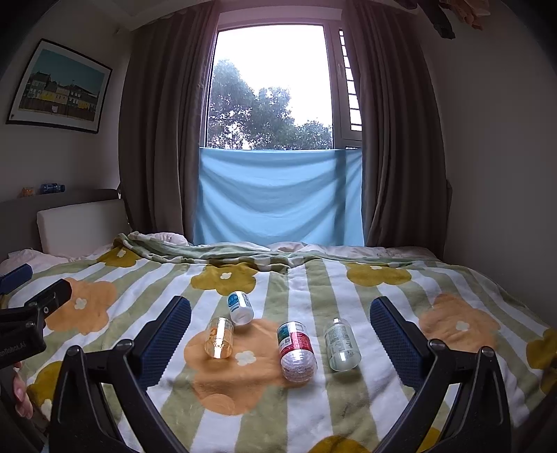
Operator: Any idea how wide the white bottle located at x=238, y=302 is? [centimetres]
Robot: 6
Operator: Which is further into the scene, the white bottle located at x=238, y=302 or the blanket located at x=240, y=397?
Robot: white bottle
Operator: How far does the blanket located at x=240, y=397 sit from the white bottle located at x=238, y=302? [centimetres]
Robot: 26
